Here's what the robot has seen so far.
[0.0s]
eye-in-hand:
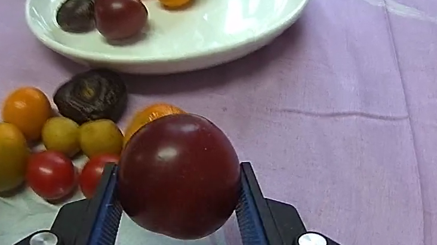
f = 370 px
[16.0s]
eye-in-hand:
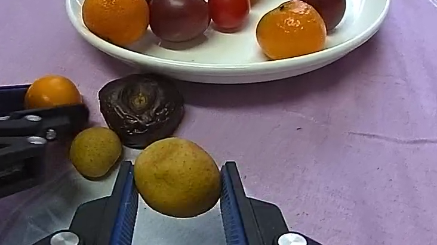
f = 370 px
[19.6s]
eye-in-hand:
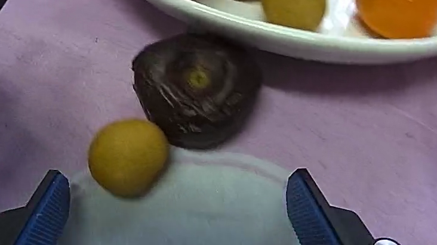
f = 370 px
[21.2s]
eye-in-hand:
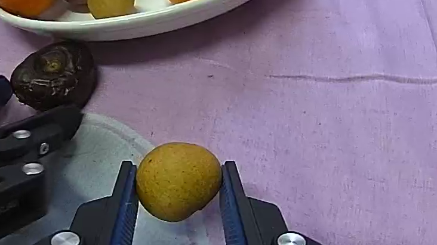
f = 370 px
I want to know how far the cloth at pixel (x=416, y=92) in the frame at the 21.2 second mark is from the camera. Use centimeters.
16.0 cm
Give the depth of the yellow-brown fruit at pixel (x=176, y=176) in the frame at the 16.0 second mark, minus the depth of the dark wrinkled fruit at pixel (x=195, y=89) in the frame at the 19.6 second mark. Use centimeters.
-2.2 cm
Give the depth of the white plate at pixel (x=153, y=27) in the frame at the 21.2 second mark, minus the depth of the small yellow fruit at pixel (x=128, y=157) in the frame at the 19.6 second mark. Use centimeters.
7.1 cm
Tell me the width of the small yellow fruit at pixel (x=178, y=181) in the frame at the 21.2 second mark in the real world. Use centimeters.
2.7 cm
